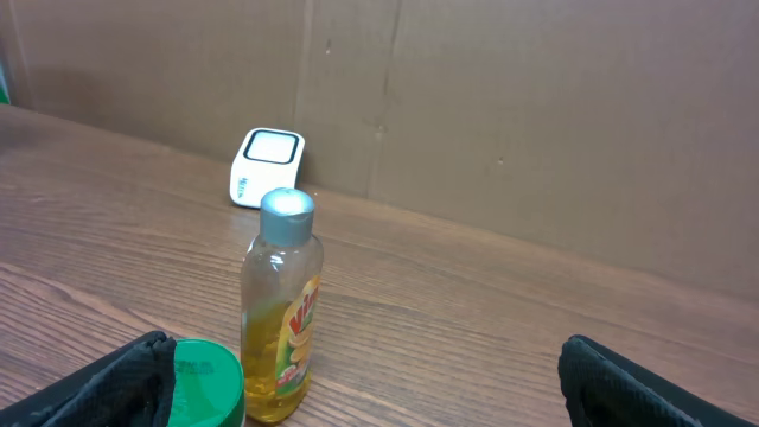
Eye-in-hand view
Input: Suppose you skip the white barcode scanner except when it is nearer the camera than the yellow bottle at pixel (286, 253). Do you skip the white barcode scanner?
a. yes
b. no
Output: a
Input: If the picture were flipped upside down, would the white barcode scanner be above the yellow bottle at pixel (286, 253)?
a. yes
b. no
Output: b
